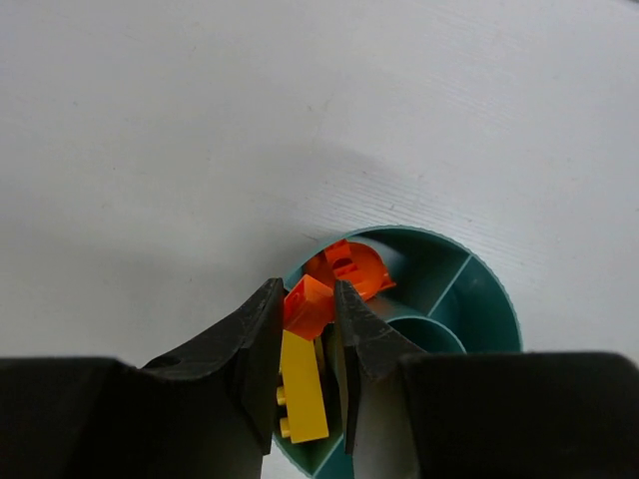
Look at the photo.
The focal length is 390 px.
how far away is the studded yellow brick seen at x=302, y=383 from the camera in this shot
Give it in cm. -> 20.6 cm.
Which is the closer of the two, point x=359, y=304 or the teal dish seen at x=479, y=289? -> Point x=359, y=304.
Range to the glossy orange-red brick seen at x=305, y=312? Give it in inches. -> 5.7 in.
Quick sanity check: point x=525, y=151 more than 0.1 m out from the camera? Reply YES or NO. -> YES.
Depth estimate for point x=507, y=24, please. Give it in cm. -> 31.6 cm.
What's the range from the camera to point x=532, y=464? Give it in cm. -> 2.8 cm.
